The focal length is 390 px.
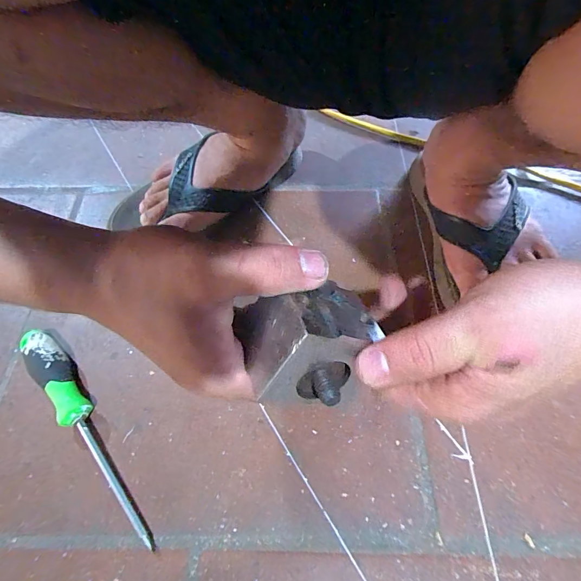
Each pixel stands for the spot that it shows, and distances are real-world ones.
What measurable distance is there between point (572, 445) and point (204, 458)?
0.328 meters

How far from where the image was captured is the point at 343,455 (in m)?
0.345

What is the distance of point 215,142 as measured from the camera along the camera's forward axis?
46.5 centimetres

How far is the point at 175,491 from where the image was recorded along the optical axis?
333 mm

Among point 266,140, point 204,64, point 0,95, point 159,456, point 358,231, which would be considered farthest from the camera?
point 358,231

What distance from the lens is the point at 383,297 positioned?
0.255 meters

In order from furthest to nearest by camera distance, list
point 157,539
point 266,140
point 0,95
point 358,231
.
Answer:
point 358,231 > point 266,140 > point 157,539 > point 0,95

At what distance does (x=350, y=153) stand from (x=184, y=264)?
45.5 cm

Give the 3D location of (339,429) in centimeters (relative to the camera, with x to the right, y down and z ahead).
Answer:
(4.5, 12.8, 35.5)

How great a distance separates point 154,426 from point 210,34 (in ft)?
1.074

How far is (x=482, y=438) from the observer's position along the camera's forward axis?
0.344 m

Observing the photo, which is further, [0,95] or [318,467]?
[318,467]

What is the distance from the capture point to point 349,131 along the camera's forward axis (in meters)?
0.591

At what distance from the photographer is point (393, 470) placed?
0.337 m

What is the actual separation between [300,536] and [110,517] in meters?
0.160

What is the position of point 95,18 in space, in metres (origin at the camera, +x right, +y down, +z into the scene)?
(-0.113, -0.157, 0.223)

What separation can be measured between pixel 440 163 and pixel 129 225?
1.205 ft

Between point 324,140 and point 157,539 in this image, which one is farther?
point 324,140

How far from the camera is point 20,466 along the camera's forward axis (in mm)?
345

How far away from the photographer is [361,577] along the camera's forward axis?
0.296m

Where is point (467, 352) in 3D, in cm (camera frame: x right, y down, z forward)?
(7.7, 2.7, 16.8)

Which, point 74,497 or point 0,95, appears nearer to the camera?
point 0,95

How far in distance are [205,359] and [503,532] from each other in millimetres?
289
